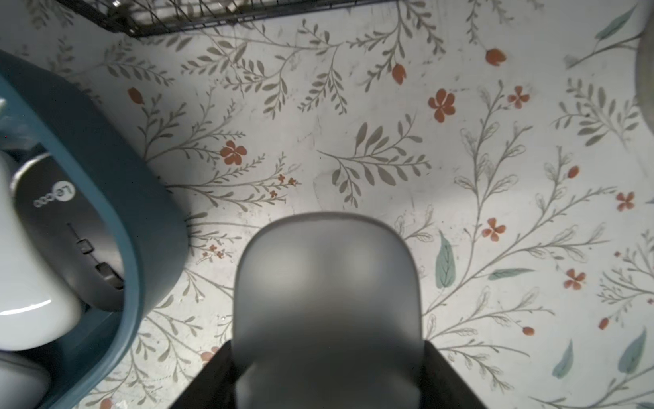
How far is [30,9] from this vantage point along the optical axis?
15.2 cm

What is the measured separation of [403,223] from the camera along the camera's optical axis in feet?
0.548

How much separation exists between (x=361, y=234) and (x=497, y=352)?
163mm

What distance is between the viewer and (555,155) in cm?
16.1

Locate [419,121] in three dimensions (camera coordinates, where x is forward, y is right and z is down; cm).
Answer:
(15.9, 5.5, -4.6)

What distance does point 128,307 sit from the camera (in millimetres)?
107

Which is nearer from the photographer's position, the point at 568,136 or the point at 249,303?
the point at 249,303

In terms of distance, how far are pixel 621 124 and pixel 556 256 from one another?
8.3 centimetres

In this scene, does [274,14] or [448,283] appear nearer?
[274,14]

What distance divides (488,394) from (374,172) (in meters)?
0.160

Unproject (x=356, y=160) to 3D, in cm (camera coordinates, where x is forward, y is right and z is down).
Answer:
(16.2, 1.8, -2.5)

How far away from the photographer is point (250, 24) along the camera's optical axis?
0.152 meters

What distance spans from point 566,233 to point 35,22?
0.336m

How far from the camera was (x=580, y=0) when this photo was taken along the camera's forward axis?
14.9 centimetres

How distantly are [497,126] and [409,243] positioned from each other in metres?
0.084

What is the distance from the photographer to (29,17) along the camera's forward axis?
6.00 inches

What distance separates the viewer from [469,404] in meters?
0.065

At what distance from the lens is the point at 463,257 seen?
16.9cm

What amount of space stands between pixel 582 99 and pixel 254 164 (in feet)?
0.655

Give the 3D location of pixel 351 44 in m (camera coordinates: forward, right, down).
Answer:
(0.153, 0.014, -0.086)
